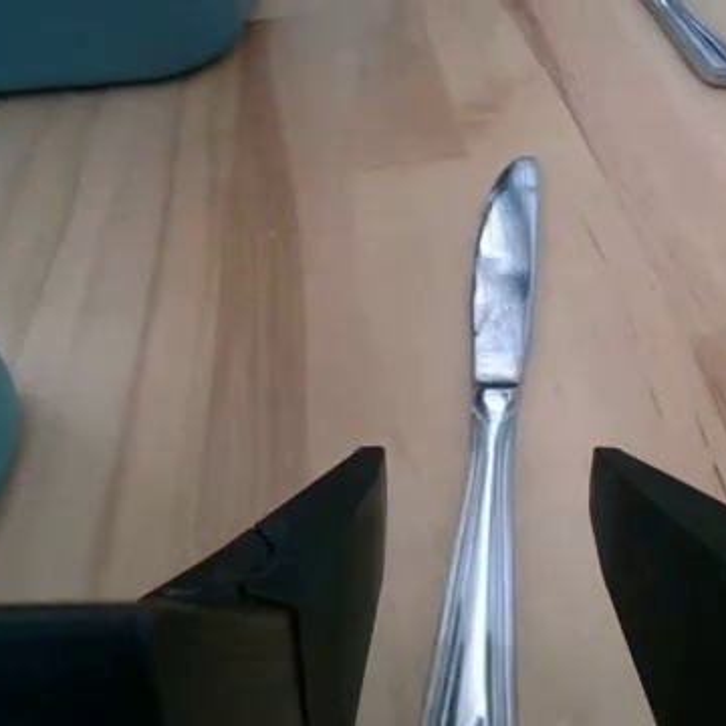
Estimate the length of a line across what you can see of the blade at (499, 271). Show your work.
Real size ~ 1.8 cm
Opposite edges: (474, 269), (532, 274)
Size in the image = sqrt((532 - 474)**2 + (274 - 269)**2) = 58 px
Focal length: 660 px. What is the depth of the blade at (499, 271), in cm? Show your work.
Distance from the camera = focal length * real size / size in the image = 660 * 1.8 / 58 = 20.5 cm
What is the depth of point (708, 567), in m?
0.069
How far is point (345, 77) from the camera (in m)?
0.295
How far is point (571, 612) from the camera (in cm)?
13.7
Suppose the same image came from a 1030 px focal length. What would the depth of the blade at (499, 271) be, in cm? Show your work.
Distance from the camera = focal length * real size / size in the image = 1030 * 1.8 / 58 = 32.0 cm
